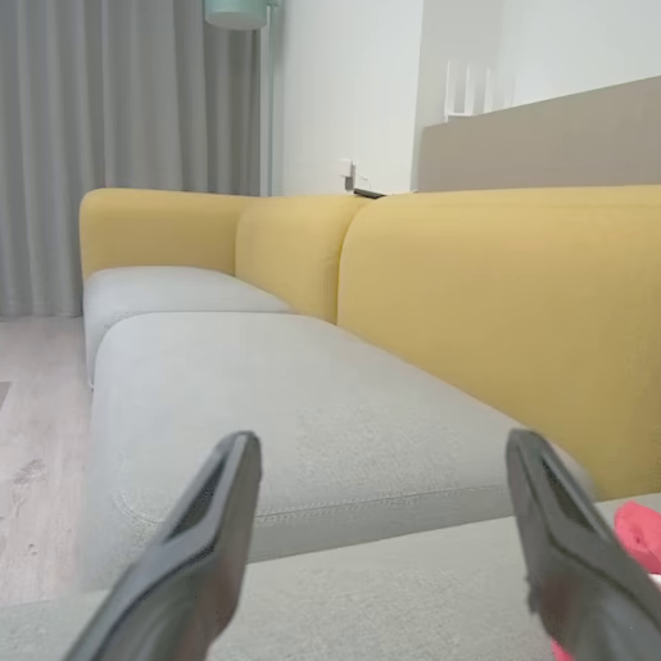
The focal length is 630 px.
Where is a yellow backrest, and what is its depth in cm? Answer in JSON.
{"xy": [620, 311], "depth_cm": 81.1}
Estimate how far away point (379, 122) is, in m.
2.117
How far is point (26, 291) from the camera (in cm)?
322.8
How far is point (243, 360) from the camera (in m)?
1.050
